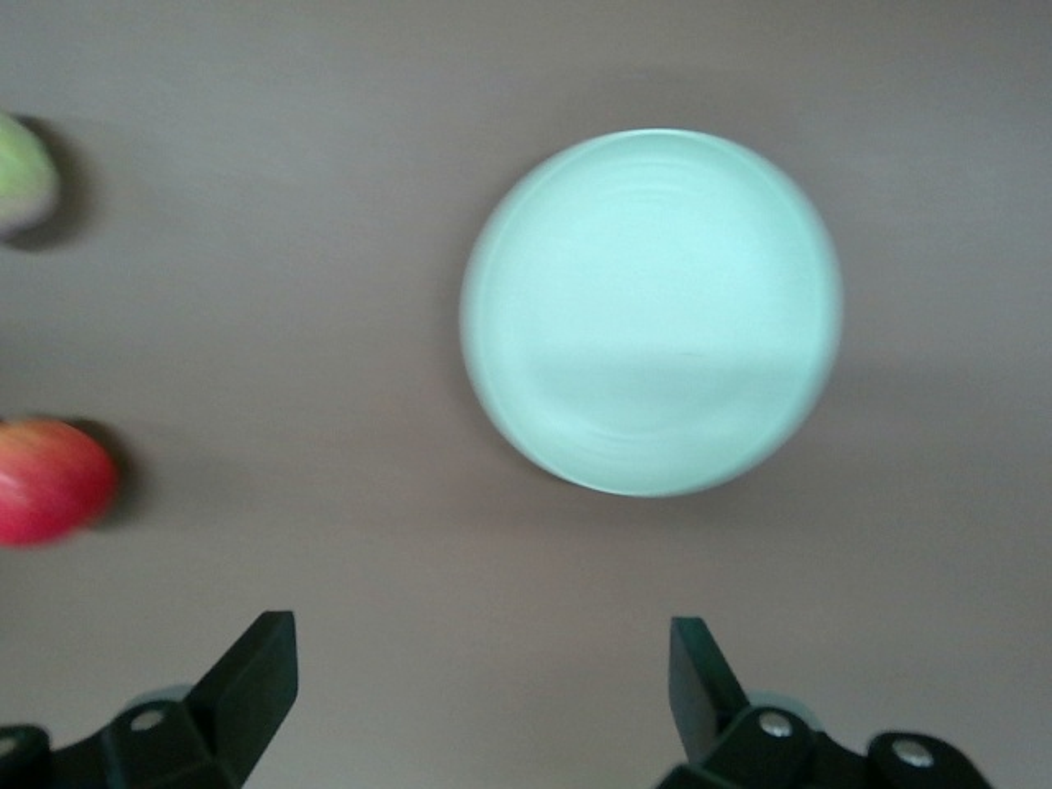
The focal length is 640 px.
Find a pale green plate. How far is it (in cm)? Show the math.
Position in the image: (650, 314)
Edges: (628, 495), (673, 130)
Size in the image = √((673 − 628)² + (495 − 130)²) = 368 px
True size ≈ 22.9 cm
Depth = focal length × true size / size in the image = 640 × 22.9 / 368 = 39.8 cm
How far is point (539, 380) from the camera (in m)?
0.42
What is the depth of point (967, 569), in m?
0.45
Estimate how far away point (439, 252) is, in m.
0.41
